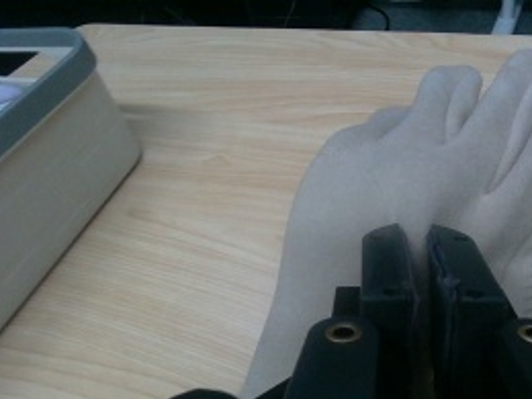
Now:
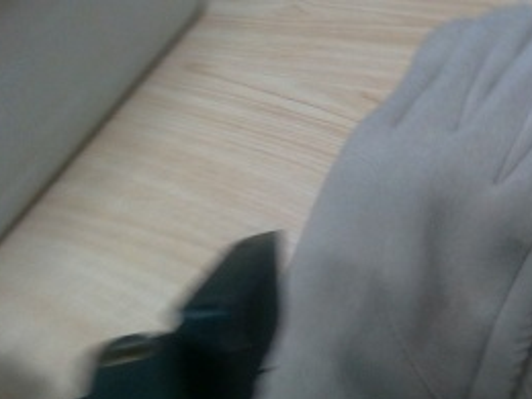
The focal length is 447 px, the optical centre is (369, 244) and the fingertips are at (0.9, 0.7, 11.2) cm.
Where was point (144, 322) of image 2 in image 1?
out of view
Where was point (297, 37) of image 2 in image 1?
[223, 186]
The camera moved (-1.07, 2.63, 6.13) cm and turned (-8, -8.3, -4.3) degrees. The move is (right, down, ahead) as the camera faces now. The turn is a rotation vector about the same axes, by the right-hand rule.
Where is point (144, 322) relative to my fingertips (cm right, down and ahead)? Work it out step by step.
Same point in image 1: out of view, so can't triangulate
Depth: about 17.1 cm
Right of the camera = (x - centre x) * depth / focal length = (144 - 369) * 17.1 / 447 = -8.6 cm
Down from the camera = (y - centre y) * depth / focal length = (322 - 244) * 17.1 / 447 = 3.0 cm
From the fingertips = (right, down, depth) - fingertips = (-8.6, 3.0, 17.1) - (0.9, 0.7, 11.2) = (-9.5, 2.3, 5.9) cm
Between the fingers? no
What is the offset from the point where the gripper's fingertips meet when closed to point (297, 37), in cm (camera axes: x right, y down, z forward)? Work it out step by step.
Same point in image 1: (223, 186)
Lens distortion: small
With the camera's turn undone = (223, 186) rotated by (8, 8.3, 4.3) degrees = (296, 116)
Parallax in y = 116 - 37 = 79 px
Pixels from centre = 116 - 244 = -128 px
Depth = (focal length * move down - pixels from centre * move ahead) / parallax = (447 * 2.63 - (-128) * 6.13) / 79 = (1175.61 - (-784.64)) / 79 = 1960.25 / 79 = 24.8 cm
Right of the camera = (x - centre x) * depth / focal length = (297 - 369) * 24.8 / 447 = -4.0 cm
Down from the camera = (y - centre y) * depth / focal length = (37 - 244) * 24.8 / 447 = -11.5 cm
From the fingertips = (right, down, depth) - fingertips = (-4.0, -11.5, 24.8) - (0.9, 0.7, 11.2) = (-4.9, -12.2, 13.6) cm
Between the fingers? no
